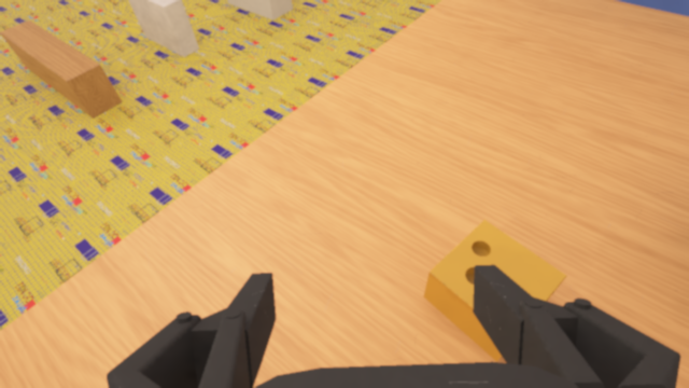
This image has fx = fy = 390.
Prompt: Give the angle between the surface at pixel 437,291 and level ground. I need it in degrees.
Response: 90 degrees.

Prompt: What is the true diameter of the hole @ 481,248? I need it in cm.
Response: 1.3 cm.

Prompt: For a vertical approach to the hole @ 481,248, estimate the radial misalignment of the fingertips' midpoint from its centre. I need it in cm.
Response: 10.3 cm.

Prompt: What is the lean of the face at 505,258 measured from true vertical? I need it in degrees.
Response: 90 degrees.

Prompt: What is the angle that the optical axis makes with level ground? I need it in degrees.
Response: 50 degrees.

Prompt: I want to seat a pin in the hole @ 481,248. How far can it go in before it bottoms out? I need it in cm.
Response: 0.7 cm.

